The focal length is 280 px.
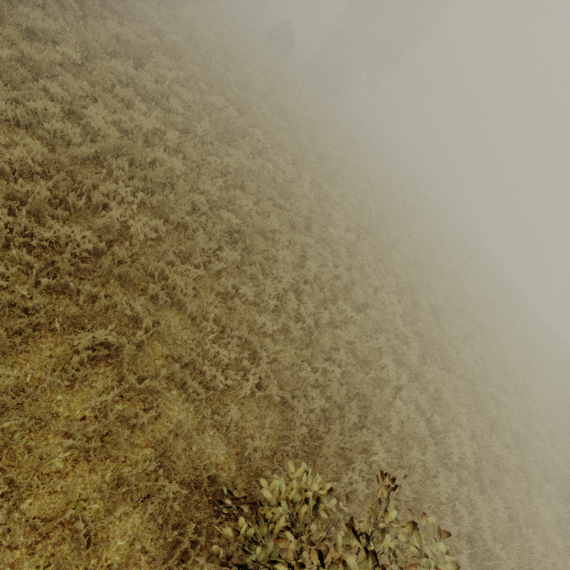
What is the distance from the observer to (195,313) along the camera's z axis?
5.50 meters

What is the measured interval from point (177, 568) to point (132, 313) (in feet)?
11.4

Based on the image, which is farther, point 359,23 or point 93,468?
point 359,23

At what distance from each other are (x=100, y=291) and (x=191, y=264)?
6.01ft

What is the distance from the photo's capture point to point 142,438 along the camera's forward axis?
405cm

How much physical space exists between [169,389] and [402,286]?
10392 mm

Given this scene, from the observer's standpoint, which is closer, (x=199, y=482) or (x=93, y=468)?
(x=93, y=468)

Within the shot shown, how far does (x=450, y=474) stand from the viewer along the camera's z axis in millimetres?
7230

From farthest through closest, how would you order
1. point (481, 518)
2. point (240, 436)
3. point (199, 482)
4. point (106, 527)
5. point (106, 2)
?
1. point (106, 2)
2. point (481, 518)
3. point (240, 436)
4. point (199, 482)
5. point (106, 527)

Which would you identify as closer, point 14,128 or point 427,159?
point 14,128

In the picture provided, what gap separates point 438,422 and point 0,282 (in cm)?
973

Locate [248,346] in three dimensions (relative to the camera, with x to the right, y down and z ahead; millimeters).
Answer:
(-788, 1301, 6078)

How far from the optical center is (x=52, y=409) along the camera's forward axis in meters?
3.59

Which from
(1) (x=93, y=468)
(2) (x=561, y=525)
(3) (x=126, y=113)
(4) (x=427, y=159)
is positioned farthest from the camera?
(4) (x=427, y=159)

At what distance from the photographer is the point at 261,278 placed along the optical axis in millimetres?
6746

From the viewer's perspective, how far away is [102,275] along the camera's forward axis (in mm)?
4918

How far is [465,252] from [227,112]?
24.5m

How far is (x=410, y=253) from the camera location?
16.1 metres

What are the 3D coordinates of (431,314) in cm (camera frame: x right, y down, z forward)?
(654, 133, 1272)
